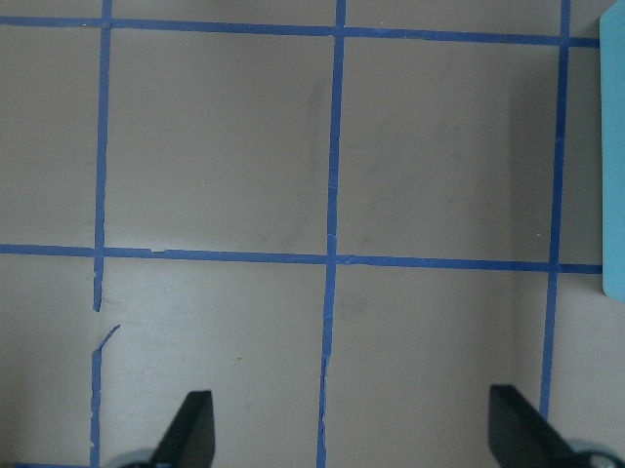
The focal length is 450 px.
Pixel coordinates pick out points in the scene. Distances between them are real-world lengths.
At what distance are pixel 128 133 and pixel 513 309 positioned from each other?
17.69 inches

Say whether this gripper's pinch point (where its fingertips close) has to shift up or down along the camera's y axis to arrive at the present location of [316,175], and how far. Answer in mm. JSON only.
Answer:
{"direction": "up", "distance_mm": 120}

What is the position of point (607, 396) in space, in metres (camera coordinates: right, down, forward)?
(0.320, 0.177, 0.492)

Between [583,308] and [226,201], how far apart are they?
1.312ft

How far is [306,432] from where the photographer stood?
49.2 centimetres

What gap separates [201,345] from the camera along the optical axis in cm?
48.7

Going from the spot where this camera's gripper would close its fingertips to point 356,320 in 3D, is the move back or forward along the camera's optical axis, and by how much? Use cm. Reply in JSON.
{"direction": "forward", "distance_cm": 32.7}

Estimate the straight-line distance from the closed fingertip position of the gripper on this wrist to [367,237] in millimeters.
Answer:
330

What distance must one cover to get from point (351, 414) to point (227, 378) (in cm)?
13.9

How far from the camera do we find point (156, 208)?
0.480 meters

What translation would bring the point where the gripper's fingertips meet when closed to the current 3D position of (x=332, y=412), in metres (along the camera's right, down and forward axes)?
(0.008, 0.136, 0.331)

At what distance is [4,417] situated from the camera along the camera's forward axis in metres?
0.489

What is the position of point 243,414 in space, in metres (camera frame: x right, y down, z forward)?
(-0.077, 0.196, 0.491)

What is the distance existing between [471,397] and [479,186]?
22.8 cm

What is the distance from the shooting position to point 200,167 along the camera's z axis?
0.478m

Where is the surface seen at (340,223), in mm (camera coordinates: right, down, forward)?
(27, -11, 482)

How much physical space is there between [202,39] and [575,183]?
0.421 metres

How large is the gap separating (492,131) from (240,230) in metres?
0.286

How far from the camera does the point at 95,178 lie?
0.478 metres

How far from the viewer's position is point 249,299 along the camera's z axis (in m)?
0.485

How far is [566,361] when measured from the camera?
0.490 metres

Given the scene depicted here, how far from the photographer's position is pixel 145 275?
0.483 m
